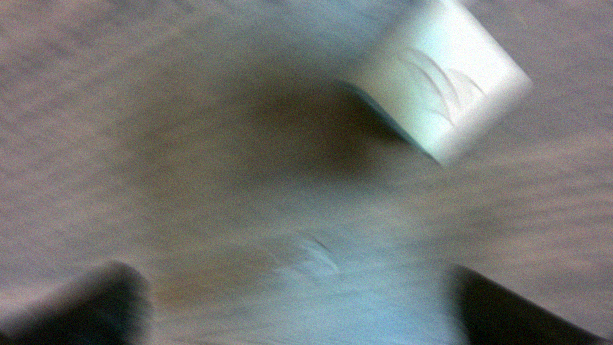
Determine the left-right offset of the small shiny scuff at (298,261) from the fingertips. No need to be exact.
left: 2 millimetres

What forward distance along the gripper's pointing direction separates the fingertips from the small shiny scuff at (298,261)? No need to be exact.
29 millimetres

